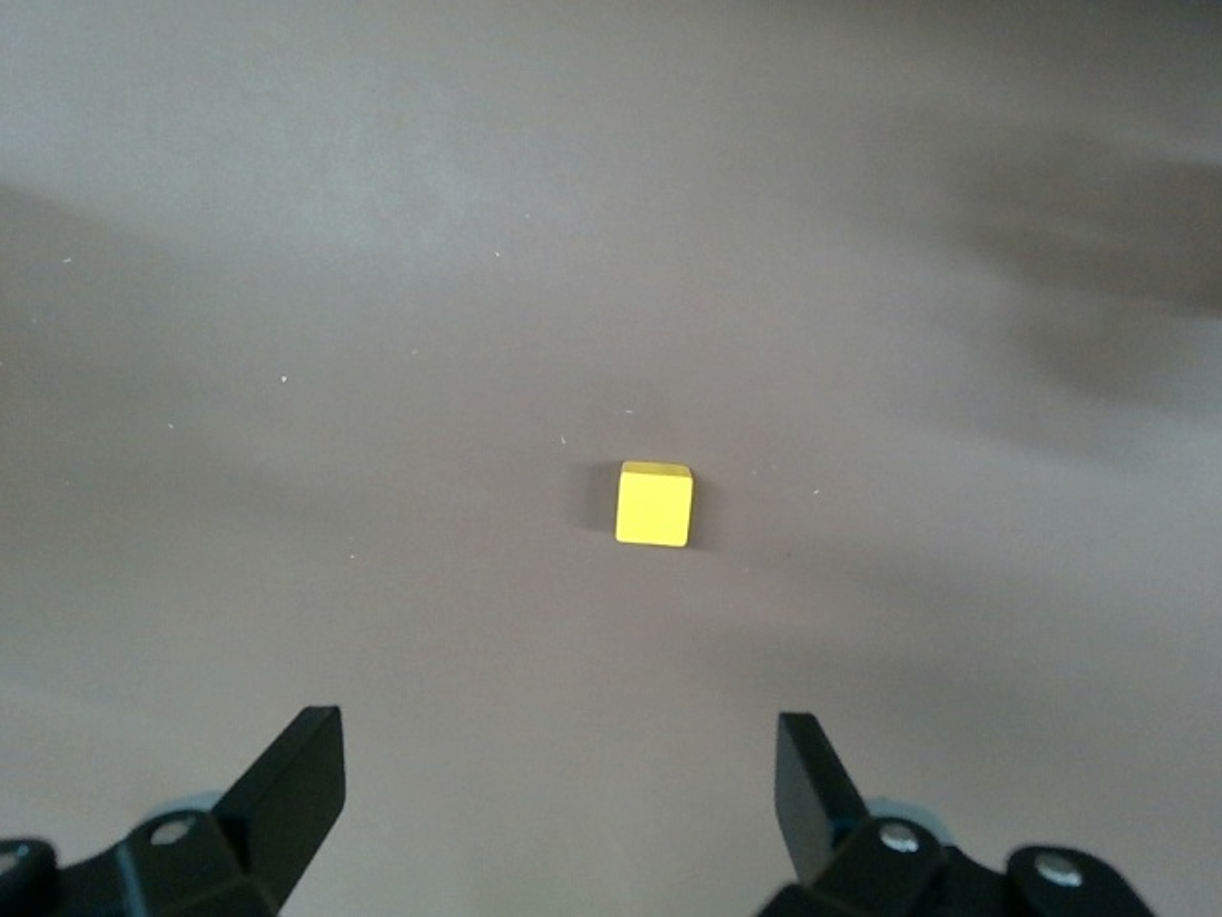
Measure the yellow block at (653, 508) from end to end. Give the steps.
Actual size ≈ 5.6 cm
Endpoints: (651, 542), (658, 462)
Size in the image = √((658 - 651)² + (542 - 462)²) = 80 px
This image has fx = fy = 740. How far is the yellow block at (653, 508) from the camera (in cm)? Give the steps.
Distance = focal length · actual size / size in the image = 740 · 5.6 / 80 = 51.8 cm
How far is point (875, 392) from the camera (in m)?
0.529
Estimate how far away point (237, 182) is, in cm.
53.6
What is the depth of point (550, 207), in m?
0.523
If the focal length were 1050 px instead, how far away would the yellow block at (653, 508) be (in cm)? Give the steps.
Distance = focal length · actual size / size in the image = 1050 · 5.6 / 80 = 73.5 cm
